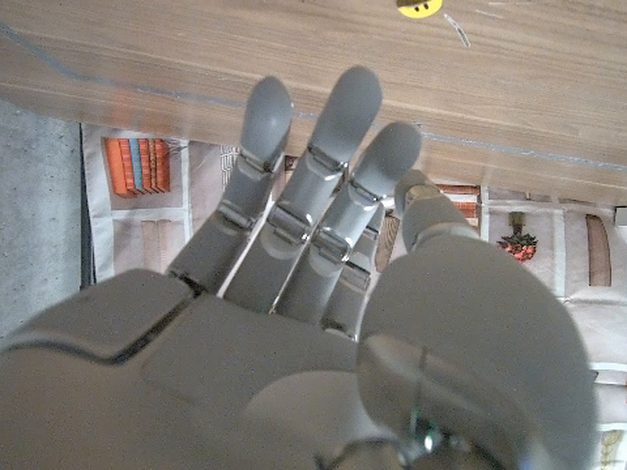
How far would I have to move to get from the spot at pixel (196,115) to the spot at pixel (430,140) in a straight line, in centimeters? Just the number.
34.2
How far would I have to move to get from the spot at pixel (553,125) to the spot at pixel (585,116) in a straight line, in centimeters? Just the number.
3.1
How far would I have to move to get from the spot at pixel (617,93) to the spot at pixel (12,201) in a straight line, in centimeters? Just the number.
83.9
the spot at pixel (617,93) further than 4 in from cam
Yes
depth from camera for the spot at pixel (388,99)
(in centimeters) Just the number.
30.3
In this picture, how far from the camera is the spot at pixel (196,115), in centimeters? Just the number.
44.1
